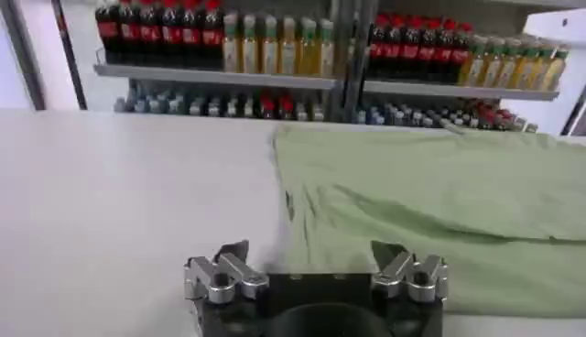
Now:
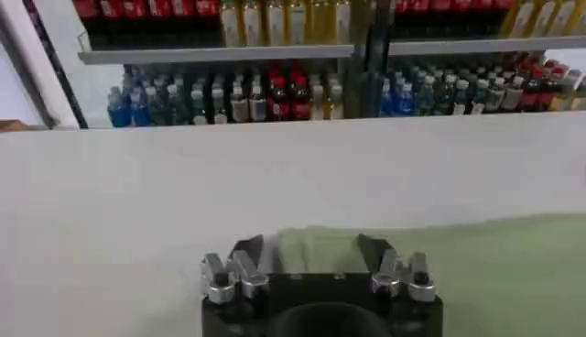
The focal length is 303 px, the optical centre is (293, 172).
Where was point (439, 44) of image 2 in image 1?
[406, 85]
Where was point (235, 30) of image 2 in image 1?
[235, 58]
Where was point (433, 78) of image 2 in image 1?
[403, 114]
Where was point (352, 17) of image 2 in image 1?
[334, 58]
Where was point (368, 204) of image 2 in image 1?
[320, 168]
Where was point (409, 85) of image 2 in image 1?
[382, 118]
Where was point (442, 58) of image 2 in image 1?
[410, 98]
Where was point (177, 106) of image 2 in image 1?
hidden
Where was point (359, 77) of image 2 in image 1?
[339, 109]
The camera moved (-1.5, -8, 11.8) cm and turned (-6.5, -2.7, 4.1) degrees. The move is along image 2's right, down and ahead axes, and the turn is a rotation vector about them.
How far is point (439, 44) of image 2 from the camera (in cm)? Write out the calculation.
In image 1: (406, 85)
Lens distortion: small
Without the rotation = (406, 85) rotated by (6.5, 2.7, -4.1) degrees = (420, 35)
Shift in x = 420 − 439 = -19 px
Pixels from centre = 420 − 293 = 127 px
Depth = (focal length × move right − pixels from centre × move ahead) / shift = (303 × (-1.5) − 127 × 11.8) / (-19) = (-454.5 − 1498.6) / (-19) = -1953.1 / (-19) = 102.8 cm
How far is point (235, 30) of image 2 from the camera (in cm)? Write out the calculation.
In image 1: (235, 58)
Lens distortion: small
Without the rotation = (235, 58) rotated by (6.5, 2.7, -4.1) degrees = (238, 22)
Shift in y = 22 − 30 = -8 px, too small to triangulate
Estimated depth ≈ 97.0 cm
